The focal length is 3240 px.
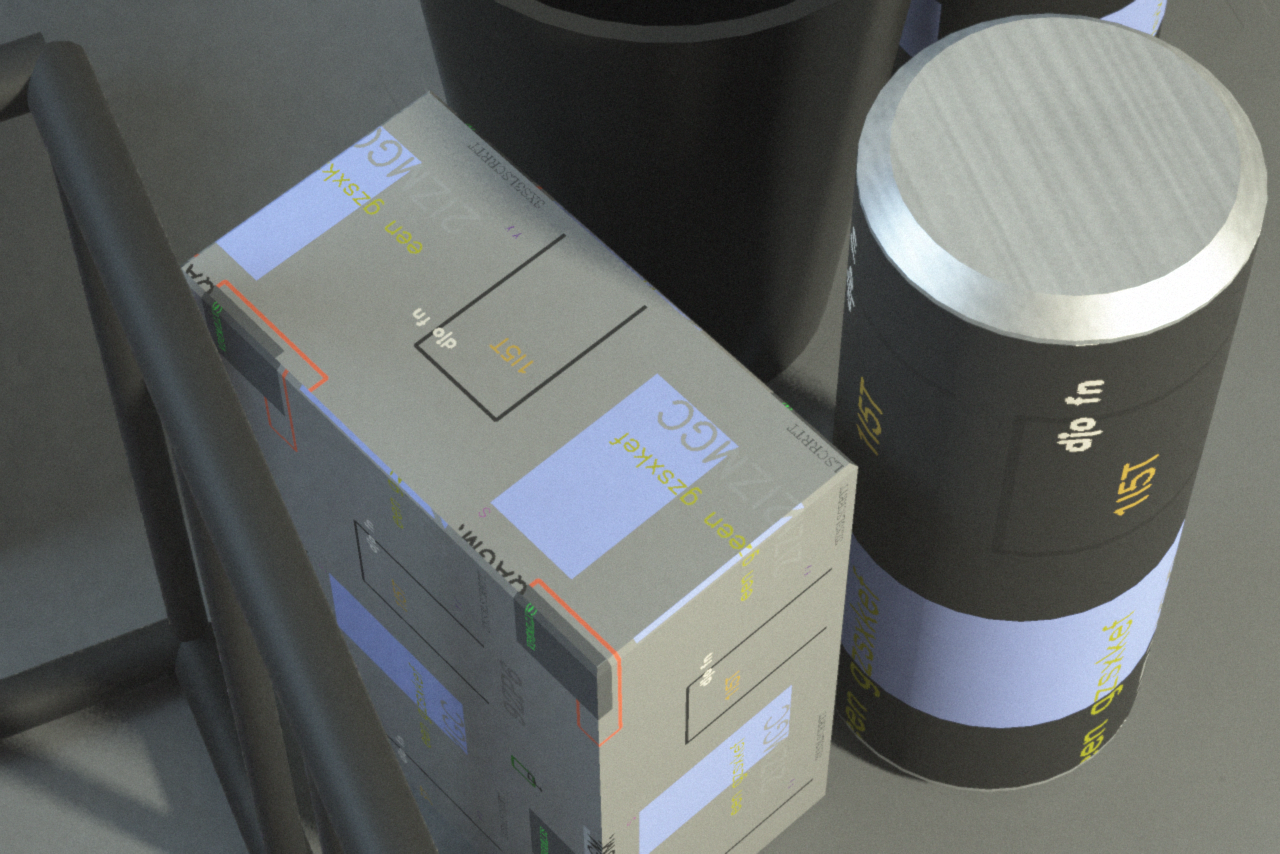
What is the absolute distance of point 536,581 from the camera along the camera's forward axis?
16.57 inches

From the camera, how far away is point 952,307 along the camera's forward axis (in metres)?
0.41

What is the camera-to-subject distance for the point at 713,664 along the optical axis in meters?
0.44

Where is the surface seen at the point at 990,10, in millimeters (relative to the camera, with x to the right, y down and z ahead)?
(59, -71, 548)

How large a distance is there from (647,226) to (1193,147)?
4.23 inches

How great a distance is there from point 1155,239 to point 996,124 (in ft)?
0.09

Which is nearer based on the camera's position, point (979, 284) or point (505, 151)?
point (979, 284)

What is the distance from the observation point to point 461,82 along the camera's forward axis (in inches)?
19.26

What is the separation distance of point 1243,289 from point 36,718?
8.19 inches

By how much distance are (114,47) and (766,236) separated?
6.03 inches

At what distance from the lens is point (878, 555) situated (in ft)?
1.53

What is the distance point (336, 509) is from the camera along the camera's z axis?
457 millimetres

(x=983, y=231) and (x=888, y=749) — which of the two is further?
(x=888, y=749)

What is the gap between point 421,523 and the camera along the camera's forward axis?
1.415 feet

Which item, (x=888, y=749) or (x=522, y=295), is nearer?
(x=522, y=295)

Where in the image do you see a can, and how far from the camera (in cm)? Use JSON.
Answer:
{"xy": [1030, 383], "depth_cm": 41.3}

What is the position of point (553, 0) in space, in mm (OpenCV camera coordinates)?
(-15, -72, 545)

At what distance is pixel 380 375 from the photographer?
0.44m
